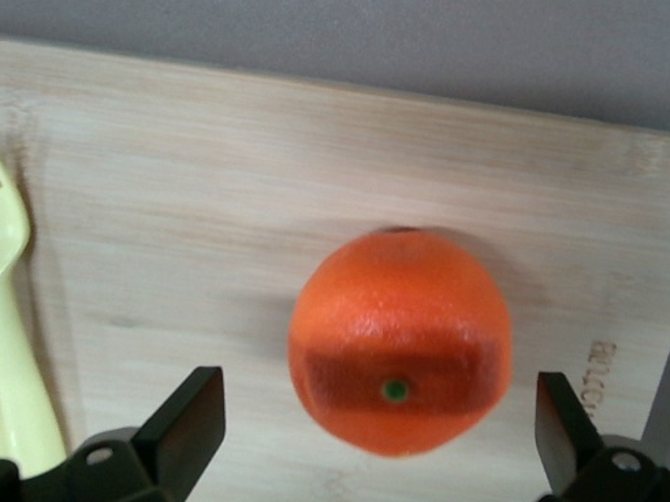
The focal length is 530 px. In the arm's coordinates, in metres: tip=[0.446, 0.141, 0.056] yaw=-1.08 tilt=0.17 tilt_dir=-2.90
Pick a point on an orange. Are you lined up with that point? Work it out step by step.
Orange: pixel (399, 339)
Spot straight below the gripper: (381, 400)
Gap right in the image ≈ 0.006 m
Gap up in the image ≈ 0.022 m
Image right, in the arm's axes = (cos(yaw), sin(yaw)) = (cos(-1.08), sin(-1.08)) = (0.471, -0.882)
Image up, in the arm's axes = (-sin(yaw), cos(yaw)) = (0.882, 0.471)
Move = gap right × image right + gap up × image up = 0.006 × (0.471, -0.882) + 0.022 × (0.882, 0.471) = (0.022, 0.005) m
Target = tip + move = (0.446, 0.141) + (0.022, 0.005) = (0.468, 0.146) m
Distance to move = √(0.022² + 0.005²) = 0.023 m
Lined up (within 0.02 m)? 0.023 ≥ 0.02, so no
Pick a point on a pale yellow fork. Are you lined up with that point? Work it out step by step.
Pale yellow fork: pixel (0, 333)
Spot straight below the gripper: (381, 400)
Gap right in the image ≈ -0.161 m
Gap up in the image ≈ -0.001 m
Image right, in the arm's axes = (cos(yaw), sin(yaw)) = (cos(-1.08), sin(-1.08)) = (0.471, -0.882)
Image up, in the arm's axes = (-sin(yaw), cos(yaw)) = (0.882, 0.471)
Move = gap right × image right + gap up × image up = -0.161 × (0.471, -0.882) + (-0.001) × (0.882, 0.471) = (-0.077, 0.142) m
Target = tip + move = (0.446, 0.141) + (-0.077, 0.142) = (0.369, 0.283) m
Distance to move = √((-0.077)² + 0.142²) = 0.162 m
Lined up (within 0.02 m)? 0.162 ≥ 0.02, so no
